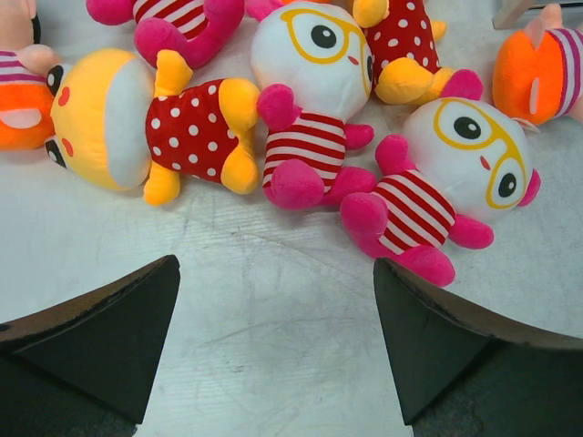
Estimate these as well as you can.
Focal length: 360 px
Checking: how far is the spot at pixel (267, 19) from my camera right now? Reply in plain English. The spot at pixel (267, 19) sits 28.7 centimeters from the camera.
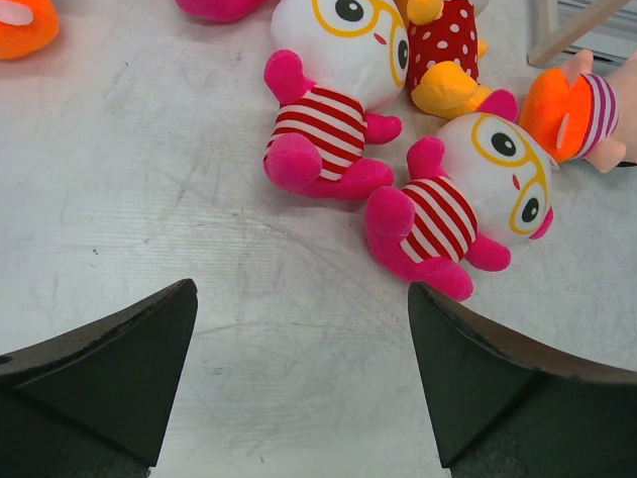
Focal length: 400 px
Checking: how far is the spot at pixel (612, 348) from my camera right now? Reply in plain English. The spot at pixel (612, 348) sits 41.7 centimeters from the camera.
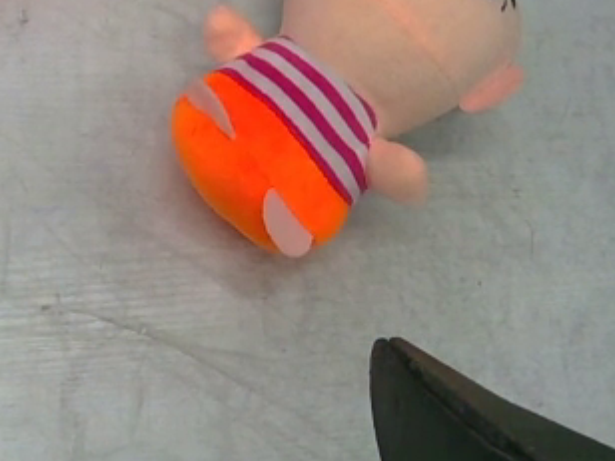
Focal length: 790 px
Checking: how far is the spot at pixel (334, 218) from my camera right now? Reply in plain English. The spot at pixel (334, 218) sits 34.2 centimeters from the camera.
